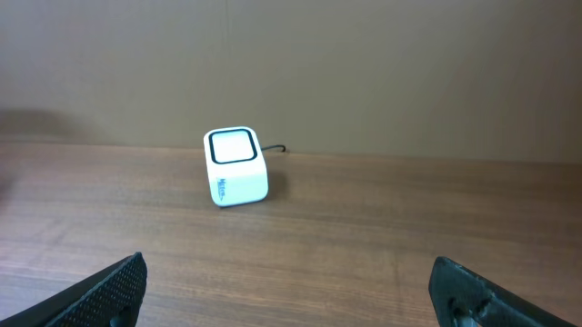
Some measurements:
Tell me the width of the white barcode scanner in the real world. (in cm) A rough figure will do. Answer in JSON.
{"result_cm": 9}
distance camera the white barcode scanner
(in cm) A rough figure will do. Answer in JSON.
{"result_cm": 46}
